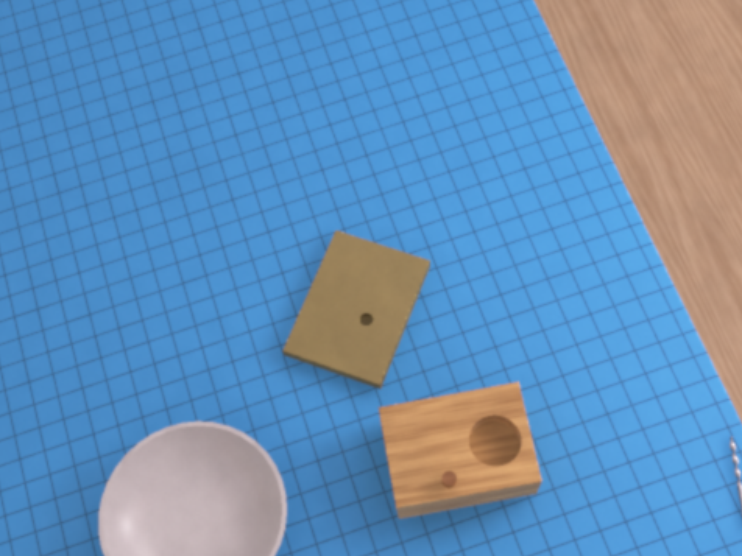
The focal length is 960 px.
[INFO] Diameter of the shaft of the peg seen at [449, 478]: 0.9 cm
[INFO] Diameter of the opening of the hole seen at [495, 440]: 3.3 cm
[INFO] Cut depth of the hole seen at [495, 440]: 1.4 cm
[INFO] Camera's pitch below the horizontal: 66°
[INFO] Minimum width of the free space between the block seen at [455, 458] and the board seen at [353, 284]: 2.4 cm
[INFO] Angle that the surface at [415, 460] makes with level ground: 0°
